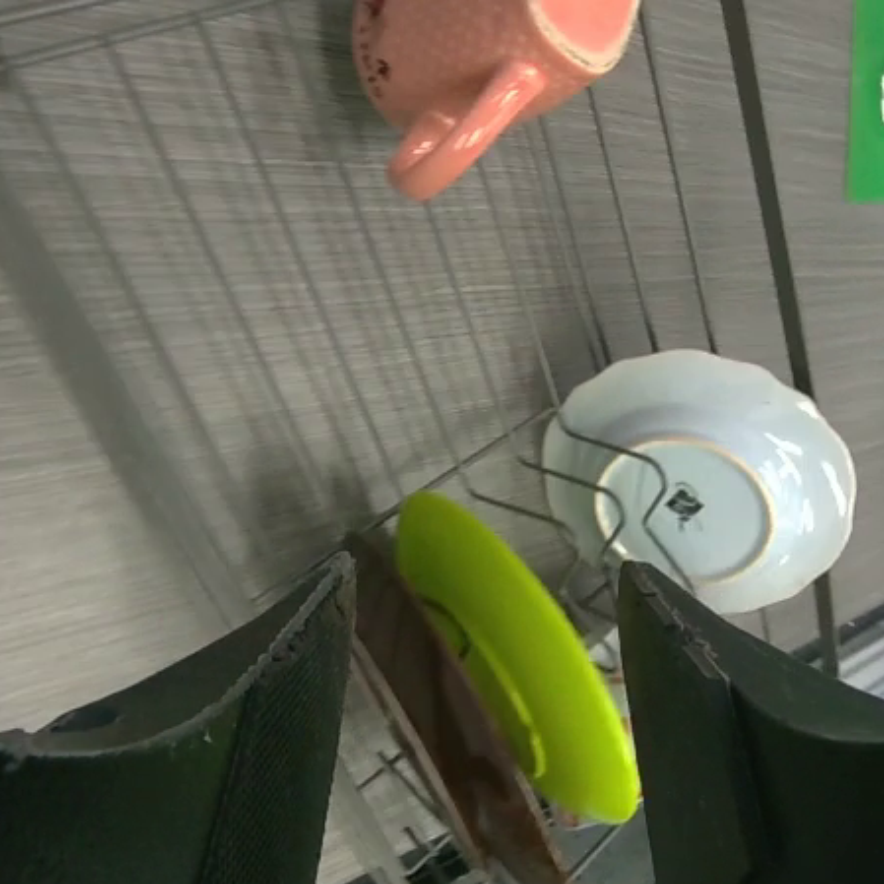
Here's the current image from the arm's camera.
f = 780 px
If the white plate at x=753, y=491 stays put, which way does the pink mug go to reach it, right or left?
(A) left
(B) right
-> B
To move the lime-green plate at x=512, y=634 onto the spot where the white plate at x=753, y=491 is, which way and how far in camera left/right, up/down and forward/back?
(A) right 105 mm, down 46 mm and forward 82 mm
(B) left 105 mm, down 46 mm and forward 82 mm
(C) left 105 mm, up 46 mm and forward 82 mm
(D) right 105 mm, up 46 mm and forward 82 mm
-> D
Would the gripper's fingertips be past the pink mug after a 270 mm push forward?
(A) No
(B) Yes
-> B
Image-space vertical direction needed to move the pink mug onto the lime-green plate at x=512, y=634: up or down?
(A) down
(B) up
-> A
